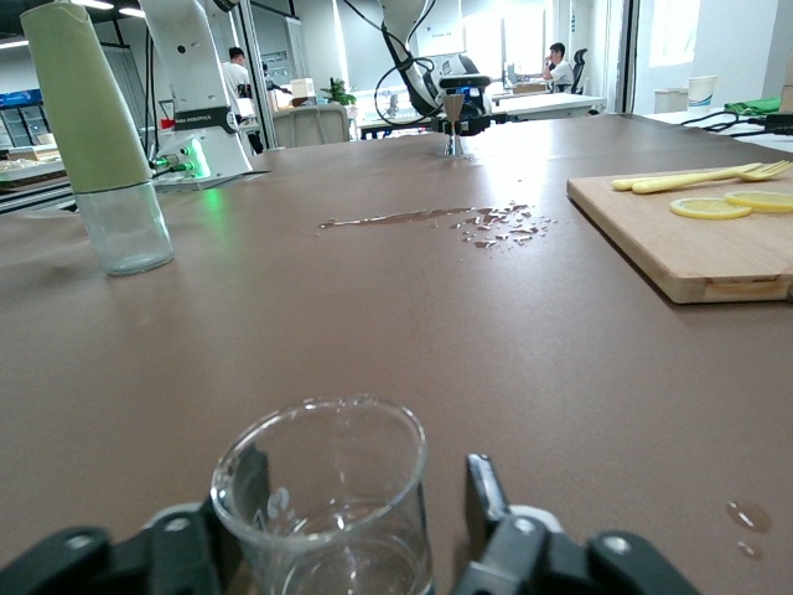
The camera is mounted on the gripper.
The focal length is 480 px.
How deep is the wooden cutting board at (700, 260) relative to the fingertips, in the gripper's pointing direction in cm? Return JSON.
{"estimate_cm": 14.3}
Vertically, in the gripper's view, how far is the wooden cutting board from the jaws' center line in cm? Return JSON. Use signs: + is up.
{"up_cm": 6.8}
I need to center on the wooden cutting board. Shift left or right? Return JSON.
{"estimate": "right"}
